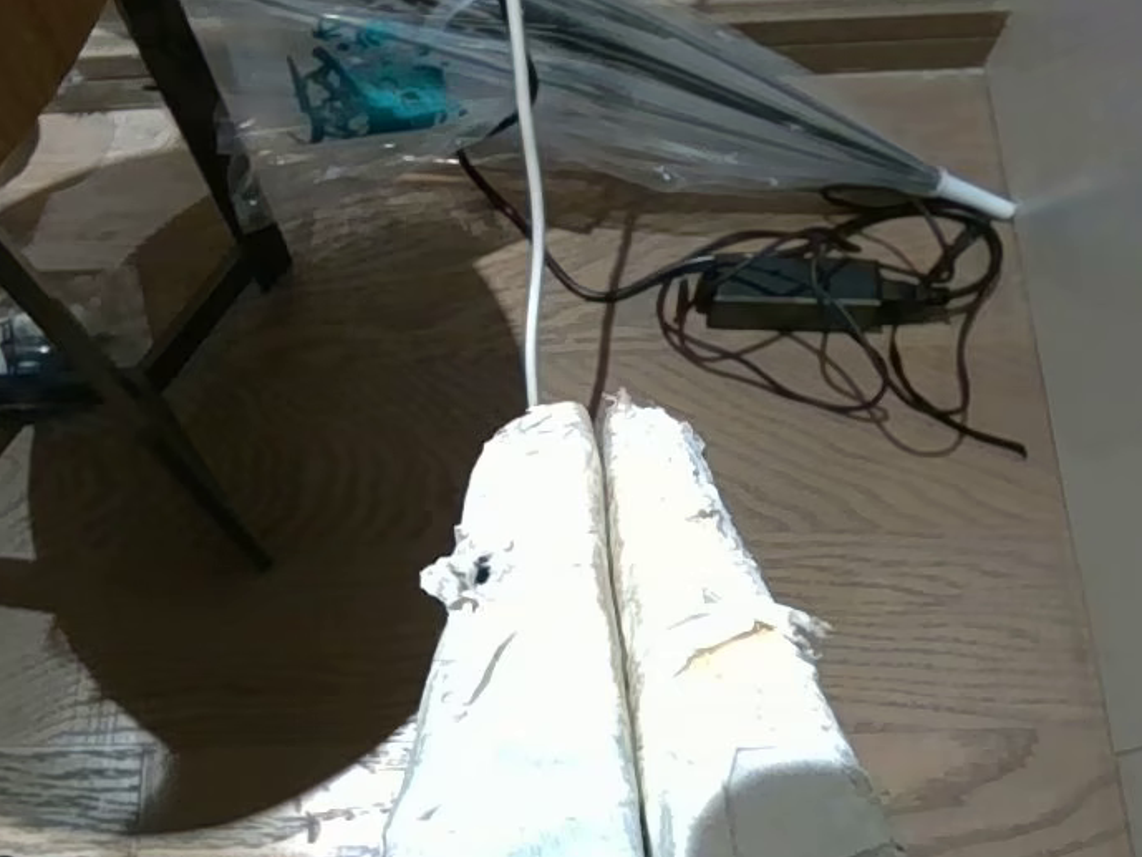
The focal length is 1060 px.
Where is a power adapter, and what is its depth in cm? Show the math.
Position in the image: (759, 295)
Endpoints: (700, 292), (920, 292)
Size in the image = 920 − 700 = 220 px
Physical size ≈ 14.9 cm
Distance = focal length × physical size / size in the image = 1060 × 14.9 / 220 = 71.8 cm
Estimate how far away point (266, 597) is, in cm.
69.3
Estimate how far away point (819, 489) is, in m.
0.679
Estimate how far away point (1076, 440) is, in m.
0.645
